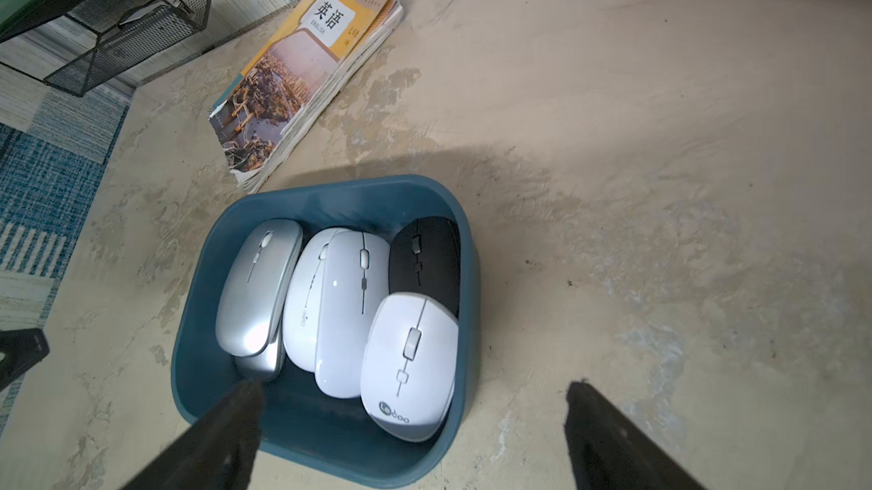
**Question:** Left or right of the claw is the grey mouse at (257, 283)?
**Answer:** left

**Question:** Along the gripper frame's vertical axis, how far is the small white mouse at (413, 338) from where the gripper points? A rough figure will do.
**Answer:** down: 6 centimetres

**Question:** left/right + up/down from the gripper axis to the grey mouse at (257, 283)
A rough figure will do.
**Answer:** left: 14 centimetres, down: 10 centimetres

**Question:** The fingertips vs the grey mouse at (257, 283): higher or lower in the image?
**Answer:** lower

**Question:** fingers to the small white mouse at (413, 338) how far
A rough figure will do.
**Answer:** 10 centimetres

